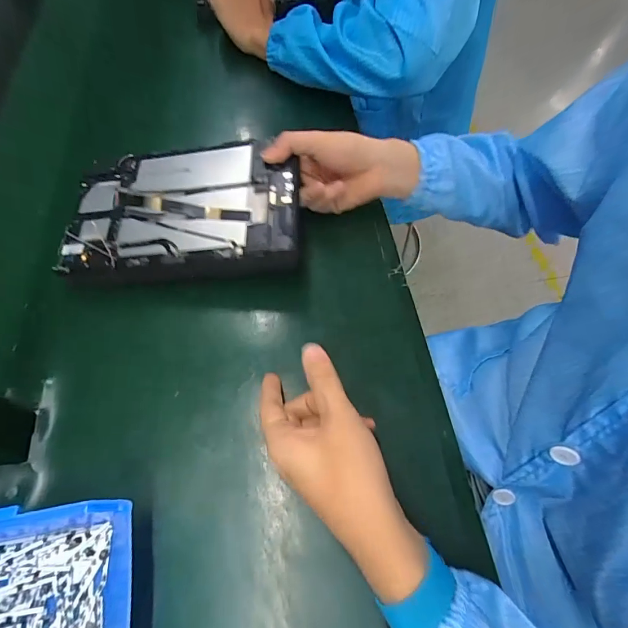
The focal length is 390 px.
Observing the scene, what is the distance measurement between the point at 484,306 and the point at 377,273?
39.38 inches

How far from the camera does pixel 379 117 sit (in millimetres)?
699

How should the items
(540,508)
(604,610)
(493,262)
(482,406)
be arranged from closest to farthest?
(604,610), (540,508), (482,406), (493,262)

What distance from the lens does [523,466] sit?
0.34 metres

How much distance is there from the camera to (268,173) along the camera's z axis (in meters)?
0.39

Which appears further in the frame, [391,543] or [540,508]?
[540,508]

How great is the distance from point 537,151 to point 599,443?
0.28 metres

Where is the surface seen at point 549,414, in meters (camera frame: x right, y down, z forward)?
(0.196, 0.084, 0.324)

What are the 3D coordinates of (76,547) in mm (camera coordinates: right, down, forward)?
(-175, 173, 287)

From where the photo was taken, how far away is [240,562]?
0.29 m

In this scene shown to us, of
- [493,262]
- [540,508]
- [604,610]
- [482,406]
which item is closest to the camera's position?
[604,610]

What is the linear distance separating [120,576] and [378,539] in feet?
0.65

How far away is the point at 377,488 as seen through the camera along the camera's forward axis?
0.23 m

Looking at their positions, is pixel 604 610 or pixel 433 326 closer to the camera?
pixel 604 610

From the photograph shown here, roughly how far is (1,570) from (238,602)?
0.565 feet

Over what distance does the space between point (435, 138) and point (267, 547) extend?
0.42 meters

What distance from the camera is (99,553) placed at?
287mm

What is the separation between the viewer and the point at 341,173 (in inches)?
16.24

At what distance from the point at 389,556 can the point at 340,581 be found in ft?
0.30

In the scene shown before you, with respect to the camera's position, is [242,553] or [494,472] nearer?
[242,553]

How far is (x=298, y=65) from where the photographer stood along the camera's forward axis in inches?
20.33

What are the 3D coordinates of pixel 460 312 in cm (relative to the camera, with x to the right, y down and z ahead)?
(48.6, -0.5, 129.0)

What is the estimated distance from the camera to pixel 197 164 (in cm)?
42.2
